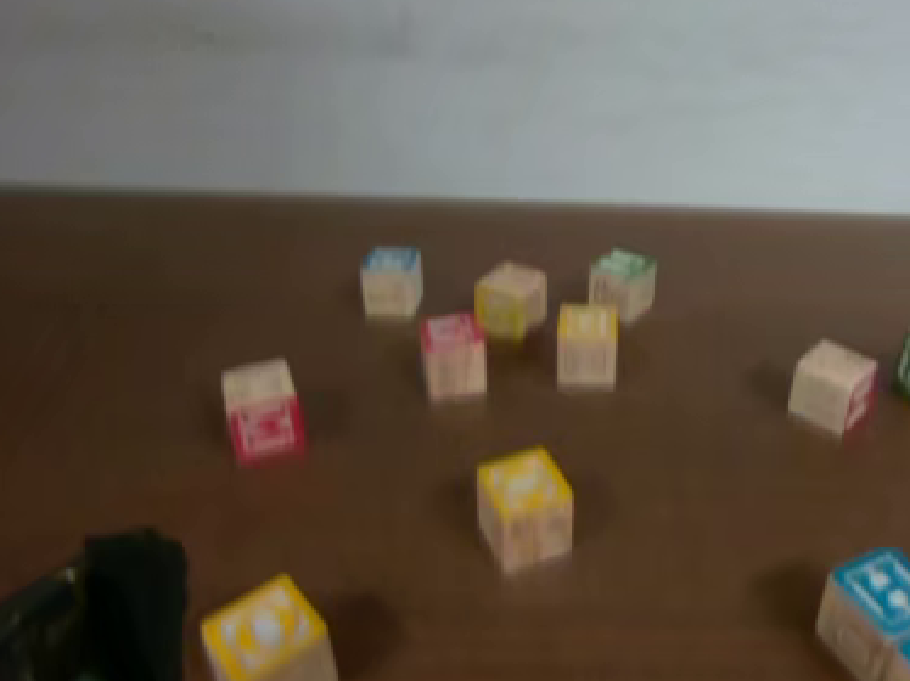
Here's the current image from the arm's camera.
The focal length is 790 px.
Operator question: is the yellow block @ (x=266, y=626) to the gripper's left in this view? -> yes
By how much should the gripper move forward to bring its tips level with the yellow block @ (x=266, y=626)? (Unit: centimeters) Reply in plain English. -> The forward offset of the yellow block @ (x=266, y=626) from the gripper's fingertips along the gripper's pointing direction is 10.9 cm.
